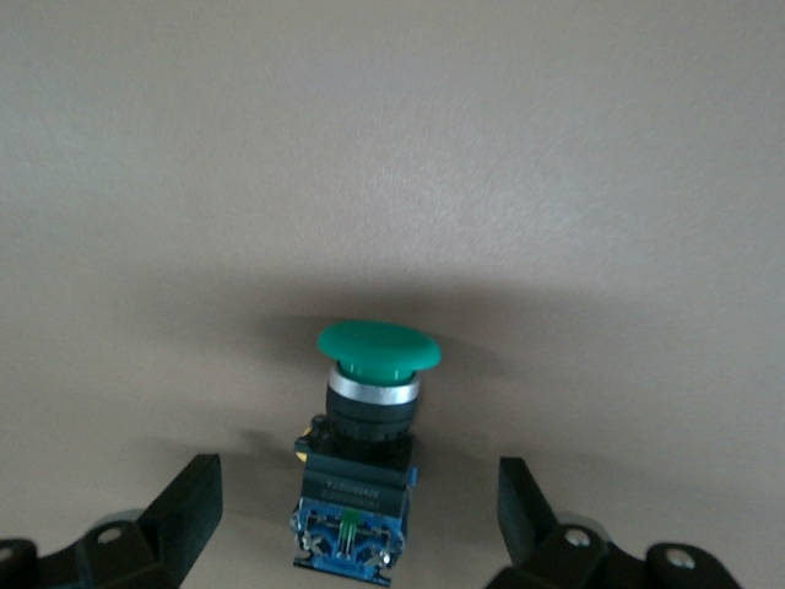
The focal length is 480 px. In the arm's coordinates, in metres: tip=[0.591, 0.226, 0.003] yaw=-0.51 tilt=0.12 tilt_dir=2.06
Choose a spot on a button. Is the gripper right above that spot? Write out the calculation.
Button: pixel (369, 430)
Where the gripper would land: (364, 469)
Offset right in the image ≈ 0.005 m
Offset up in the image ≈ 0.019 m
Image right, in the arm's axes = (cos(yaw), sin(yaw)) = (cos(-0.51), sin(-0.51)) = (0.873, -0.488)
Image up, in the arm's axes = (-sin(yaw), cos(yaw)) = (0.488, 0.873)
Move = offset right · image right + offset up · image up = 0.005 · (0.873, -0.488) + 0.019 · (0.488, 0.873) = (0.014, 0.014) m
New position = tip + move = (0.591, 0.226) + (0.014, 0.014) = (0.605, 0.240) m
Length of the move = √(0.014² + 0.014²) = 0.01980 m
Lined up (within 0.02 m)? 0.01980 < 0.02, so yes
